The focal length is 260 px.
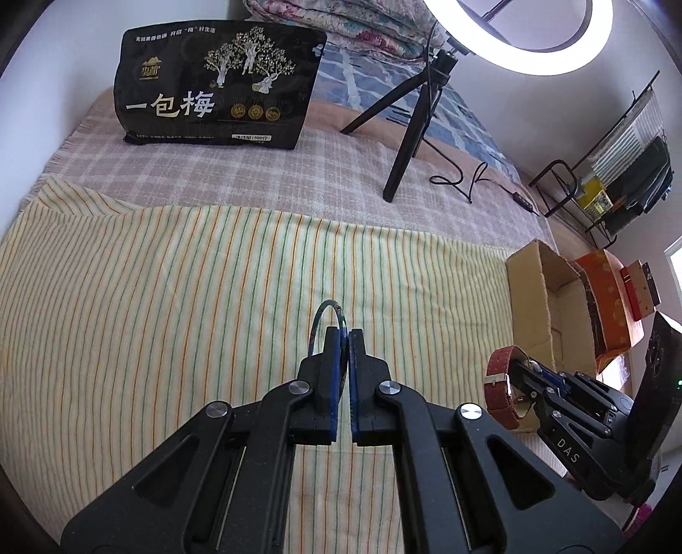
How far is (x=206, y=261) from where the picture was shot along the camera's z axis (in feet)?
0.63

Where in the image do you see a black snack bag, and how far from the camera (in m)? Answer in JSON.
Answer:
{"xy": [218, 85], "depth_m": 0.204}

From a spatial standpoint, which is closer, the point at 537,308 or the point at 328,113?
the point at 537,308

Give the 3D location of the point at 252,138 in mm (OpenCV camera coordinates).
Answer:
(-102, -148, 261)

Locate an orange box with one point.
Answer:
(610,294)

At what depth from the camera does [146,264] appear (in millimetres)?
169

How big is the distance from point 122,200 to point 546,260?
542 mm

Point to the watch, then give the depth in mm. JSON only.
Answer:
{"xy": [500, 375], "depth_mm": 141}

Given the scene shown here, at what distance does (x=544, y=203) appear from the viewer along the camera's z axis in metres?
1.51

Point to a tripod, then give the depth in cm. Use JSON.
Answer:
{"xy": [409, 141], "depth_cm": 27.8}

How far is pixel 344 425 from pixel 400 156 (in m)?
0.29

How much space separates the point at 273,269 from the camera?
0.691 feet

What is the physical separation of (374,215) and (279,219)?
0.10m

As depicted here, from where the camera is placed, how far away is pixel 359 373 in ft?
0.27

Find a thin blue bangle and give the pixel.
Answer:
(324,310)

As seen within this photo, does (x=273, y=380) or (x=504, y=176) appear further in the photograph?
(x=504, y=176)

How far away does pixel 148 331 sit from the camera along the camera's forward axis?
0.15m

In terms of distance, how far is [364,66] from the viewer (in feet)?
2.07

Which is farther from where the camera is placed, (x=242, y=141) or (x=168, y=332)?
(x=242, y=141)

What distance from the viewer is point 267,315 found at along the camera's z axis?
7.56 inches

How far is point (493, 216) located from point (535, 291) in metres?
0.18

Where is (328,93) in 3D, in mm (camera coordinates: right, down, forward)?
(-26, -342, 429)
